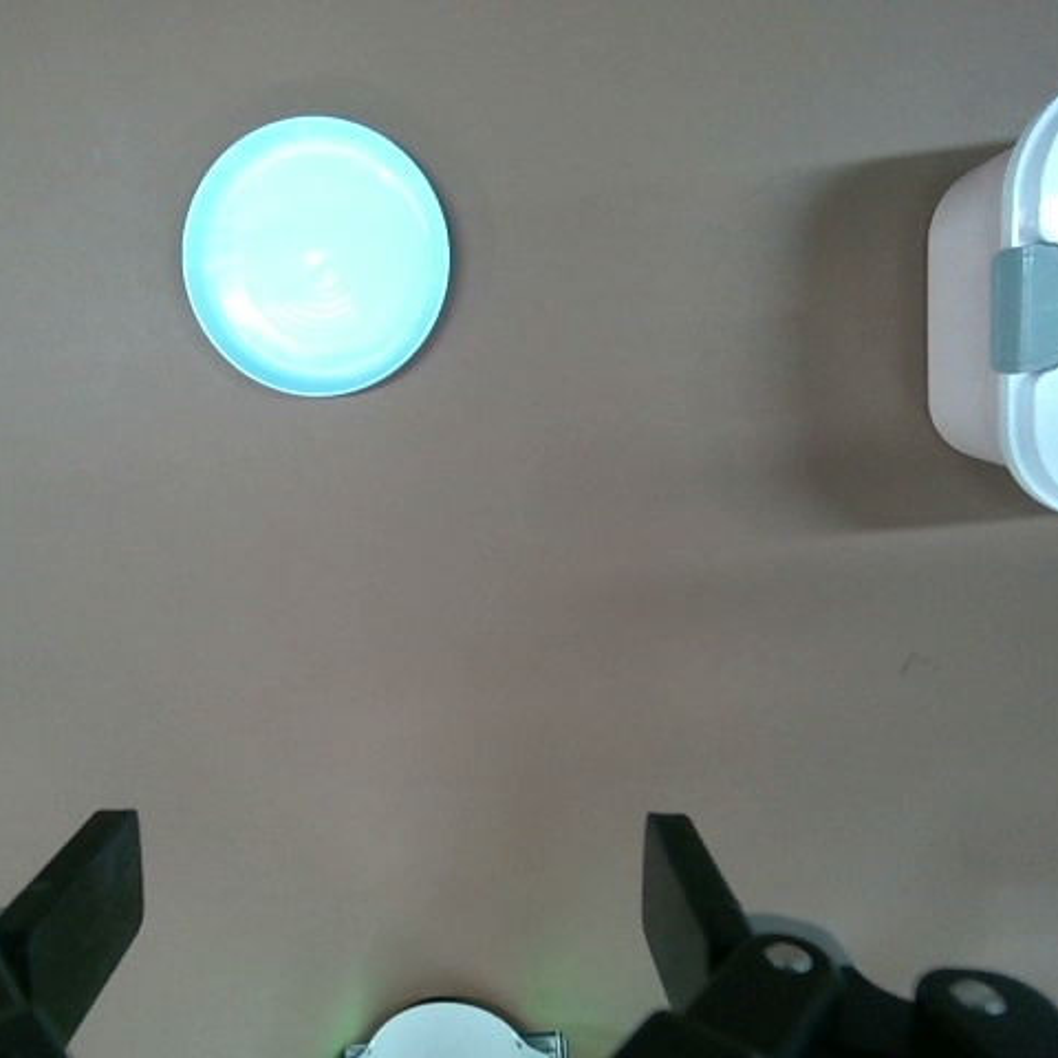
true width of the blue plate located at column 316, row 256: 18.6 centimeters
